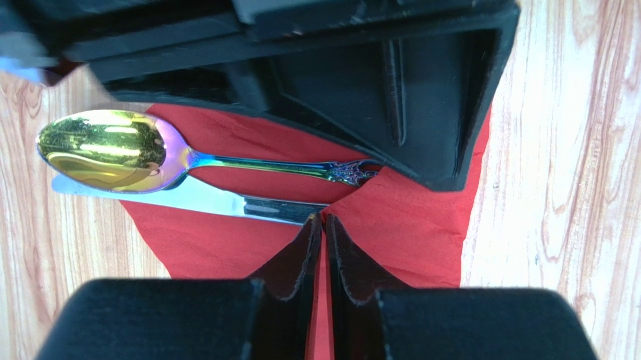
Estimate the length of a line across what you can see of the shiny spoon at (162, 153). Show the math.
Physical size ≈ 15.6 cm
Edge pixels: (37, 145), (366, 167)
Size in pixels = sqrt((366 - 37)^2 + (167 - 145)^2) = 330 px
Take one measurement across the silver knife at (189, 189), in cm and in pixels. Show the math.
Physical size ≈ 1.8 cm
Edge pixels: (187, 209), (192, 176)
Size in pixels = sqrt((192 - 187)^2 + (209 - 176)^2) = 33 px
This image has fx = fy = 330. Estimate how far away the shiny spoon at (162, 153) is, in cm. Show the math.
Depth = focal length * physical size / size in pixels = 330 * 15.6 / 330 = 15.6 cm
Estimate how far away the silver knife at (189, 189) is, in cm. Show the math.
Depth = focal length * physical size / size in pixels = 330 * 1.8 / 33 = 18.0 cm
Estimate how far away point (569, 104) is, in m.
0.146
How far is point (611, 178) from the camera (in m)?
0.148
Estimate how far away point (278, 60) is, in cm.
8.5
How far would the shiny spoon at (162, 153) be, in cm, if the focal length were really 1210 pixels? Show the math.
Depth = focal length * physical size / size in pixels = 1210 * 15.6 / 330 = 57.2 cm
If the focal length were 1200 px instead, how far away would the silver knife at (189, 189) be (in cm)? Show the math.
Depth = focal length * physical size / size in pixels = 1200 * 1.8 / 33 = 65.5 cm
